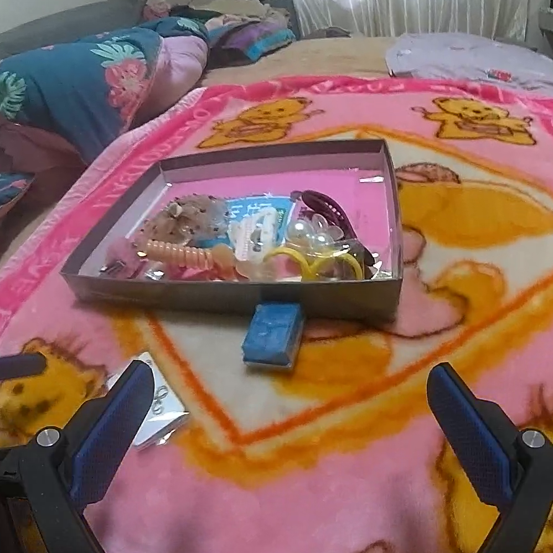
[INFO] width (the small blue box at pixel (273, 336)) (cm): 3.4
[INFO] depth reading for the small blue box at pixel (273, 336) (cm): 20.7
